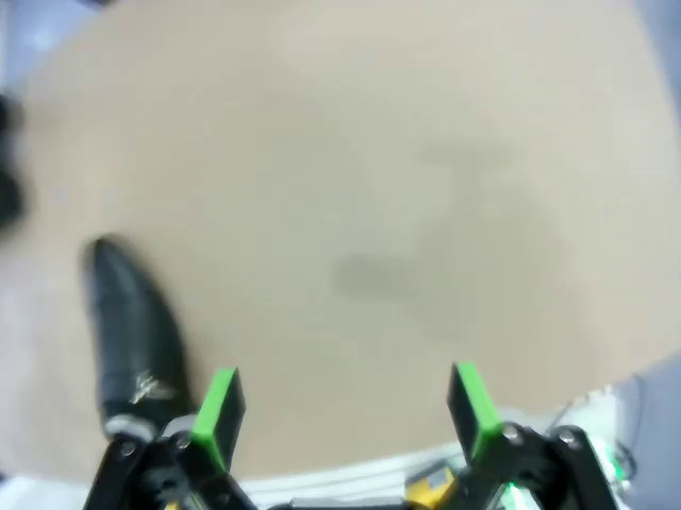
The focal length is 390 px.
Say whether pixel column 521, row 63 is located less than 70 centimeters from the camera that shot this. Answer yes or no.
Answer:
Yes.
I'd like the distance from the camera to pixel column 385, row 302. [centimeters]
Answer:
Approximately 34.1 centimeters.
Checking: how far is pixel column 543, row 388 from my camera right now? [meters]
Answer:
Approximately 0.338 meters.
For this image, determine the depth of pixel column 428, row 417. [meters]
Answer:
Approximately 0.354 meters.
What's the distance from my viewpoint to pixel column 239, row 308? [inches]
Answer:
Approximately 14.0 inches.
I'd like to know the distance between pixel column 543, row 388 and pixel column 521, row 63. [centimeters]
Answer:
Approximately 31.5 centimeters.
